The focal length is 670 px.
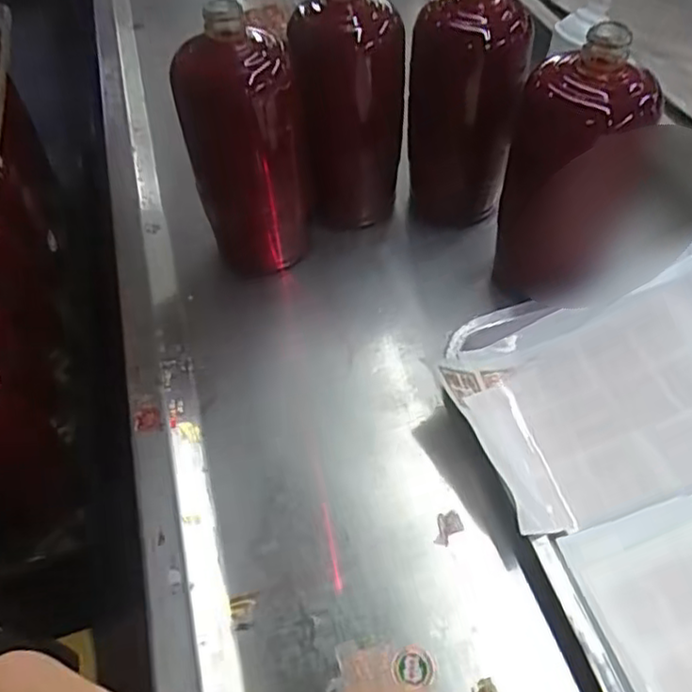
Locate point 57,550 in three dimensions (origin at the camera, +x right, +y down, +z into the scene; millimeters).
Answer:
(-242, 171, 575)

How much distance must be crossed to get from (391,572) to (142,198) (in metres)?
0.404

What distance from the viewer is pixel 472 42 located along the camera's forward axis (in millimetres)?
460

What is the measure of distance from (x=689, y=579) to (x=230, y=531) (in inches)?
10.02

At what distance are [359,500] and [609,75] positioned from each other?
29.1 cm

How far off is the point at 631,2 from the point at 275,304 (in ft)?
1.636

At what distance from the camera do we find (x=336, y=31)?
1.507ft

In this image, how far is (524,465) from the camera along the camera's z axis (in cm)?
39.2

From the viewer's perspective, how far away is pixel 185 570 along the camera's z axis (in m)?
0.377

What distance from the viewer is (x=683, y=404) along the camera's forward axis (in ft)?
1.397

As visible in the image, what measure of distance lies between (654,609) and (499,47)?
366 mm

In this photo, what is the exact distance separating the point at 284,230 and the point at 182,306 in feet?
0.317

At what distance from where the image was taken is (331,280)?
532 mm

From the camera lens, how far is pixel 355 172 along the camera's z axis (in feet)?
1.747

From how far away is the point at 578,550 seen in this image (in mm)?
370

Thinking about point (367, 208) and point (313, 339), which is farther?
point (367, 208)

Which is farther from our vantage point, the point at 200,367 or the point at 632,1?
the point at 632,1

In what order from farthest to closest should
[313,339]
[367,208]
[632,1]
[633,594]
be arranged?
[632,1]
[367,208]
[313,339]
[633,594]

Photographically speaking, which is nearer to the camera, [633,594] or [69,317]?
[633,594]

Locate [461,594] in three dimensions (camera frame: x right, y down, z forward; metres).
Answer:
(0.062, 0.133, 0.361)

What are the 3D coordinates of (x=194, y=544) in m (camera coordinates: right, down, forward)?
(-0.086, 0.113, 0.387)

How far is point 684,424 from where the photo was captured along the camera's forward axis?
0.417 m

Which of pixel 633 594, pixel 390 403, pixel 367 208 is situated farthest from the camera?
pixel 367 208
